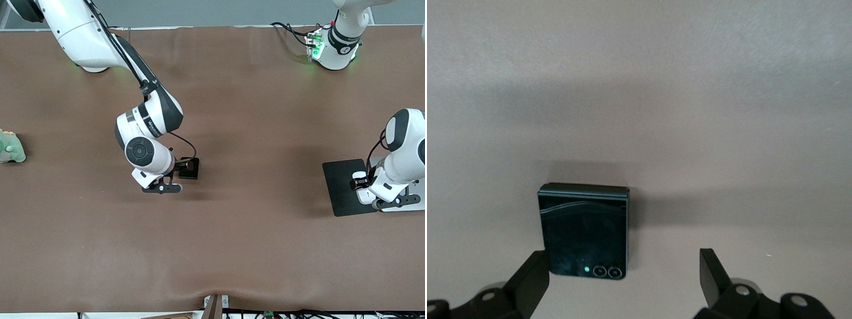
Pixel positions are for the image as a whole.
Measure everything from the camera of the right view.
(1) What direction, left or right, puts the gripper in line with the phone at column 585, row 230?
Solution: Left
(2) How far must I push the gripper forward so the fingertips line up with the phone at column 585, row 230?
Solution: Roughly 45 millimeters
